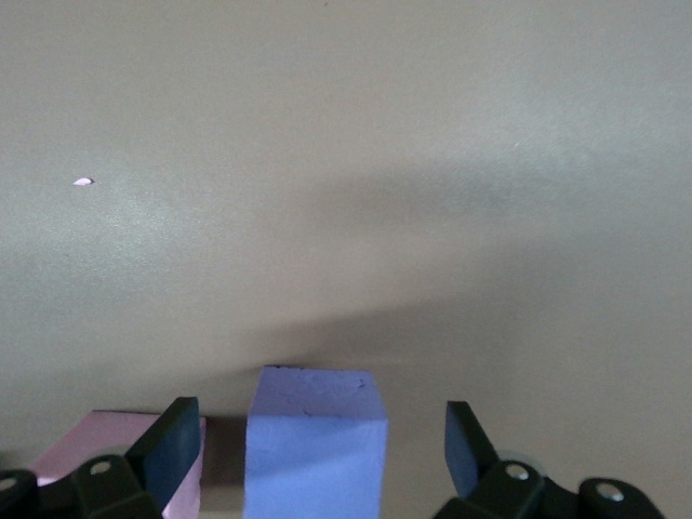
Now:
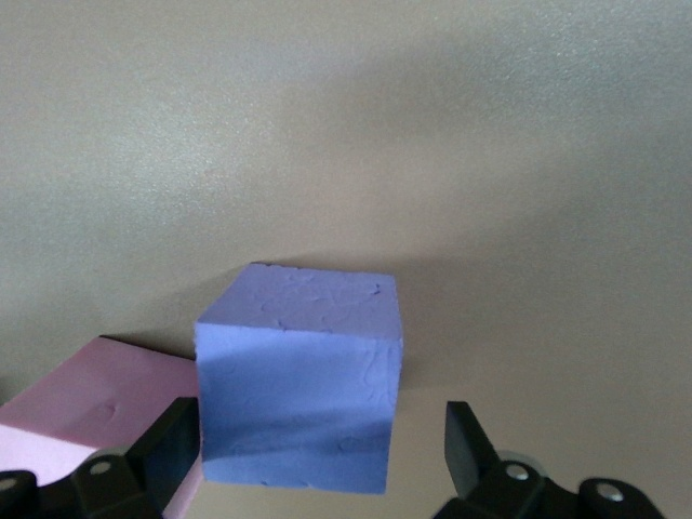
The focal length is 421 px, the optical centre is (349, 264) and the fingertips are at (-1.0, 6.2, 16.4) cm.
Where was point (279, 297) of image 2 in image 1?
[296, 393]
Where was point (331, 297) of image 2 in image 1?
[332, 391]
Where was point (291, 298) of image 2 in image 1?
[305, 393]
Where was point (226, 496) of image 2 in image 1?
out of view
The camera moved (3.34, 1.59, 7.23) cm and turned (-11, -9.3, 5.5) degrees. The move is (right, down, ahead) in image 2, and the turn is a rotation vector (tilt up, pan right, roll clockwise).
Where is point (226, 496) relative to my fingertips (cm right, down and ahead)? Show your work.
Same point in image 1: out of view, so can't triangulate
Depth by eye ~ 21.9 cm
Right of the camera ~ -6.5 cm
Down from the camera ~ 12.3 cm
From the fingertips = (right, down, depth) - fingertips = (-6.5, 12.3, 21.9) - (-1.0, 6.2, 16.4) = (-5.5, 6.1, 5.5) cm
Between the fingers? no
